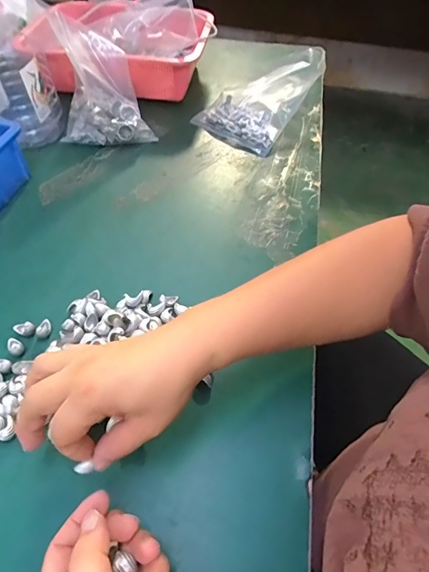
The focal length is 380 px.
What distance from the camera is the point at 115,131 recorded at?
543 millimetres

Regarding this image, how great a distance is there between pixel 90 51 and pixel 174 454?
528 millimetres

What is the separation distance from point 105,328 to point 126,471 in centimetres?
12.0

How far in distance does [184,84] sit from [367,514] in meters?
0.624

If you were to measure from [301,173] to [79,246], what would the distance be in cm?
31.1

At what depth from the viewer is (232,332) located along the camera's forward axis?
26.5cm

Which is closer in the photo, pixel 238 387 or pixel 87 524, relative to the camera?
pixel 87 524

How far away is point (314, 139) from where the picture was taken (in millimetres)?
582

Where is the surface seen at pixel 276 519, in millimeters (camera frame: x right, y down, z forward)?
(46, 174, 283)

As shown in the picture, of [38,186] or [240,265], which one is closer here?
[240,265]

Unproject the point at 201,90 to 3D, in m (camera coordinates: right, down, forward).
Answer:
(-0.022, -0.343, 0.664)

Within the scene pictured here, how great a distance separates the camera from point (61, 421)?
239mm

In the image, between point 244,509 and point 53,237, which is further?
point 53,237

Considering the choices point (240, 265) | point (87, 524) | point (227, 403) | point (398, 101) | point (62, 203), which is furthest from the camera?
point (398, 101)

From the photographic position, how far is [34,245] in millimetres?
439

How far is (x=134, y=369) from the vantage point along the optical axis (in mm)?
244

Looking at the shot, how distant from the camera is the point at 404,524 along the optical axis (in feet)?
0.607

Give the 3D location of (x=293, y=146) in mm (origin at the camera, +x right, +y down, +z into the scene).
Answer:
(119, -210, 572)

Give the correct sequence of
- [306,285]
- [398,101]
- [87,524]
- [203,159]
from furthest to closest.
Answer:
[398,101]
[203,159]
[306,285]
[87,524]

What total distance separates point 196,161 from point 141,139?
9.5 cm

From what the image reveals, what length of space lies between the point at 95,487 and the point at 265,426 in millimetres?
141

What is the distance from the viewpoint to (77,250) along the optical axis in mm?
438

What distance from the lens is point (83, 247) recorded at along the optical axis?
17.37 inches
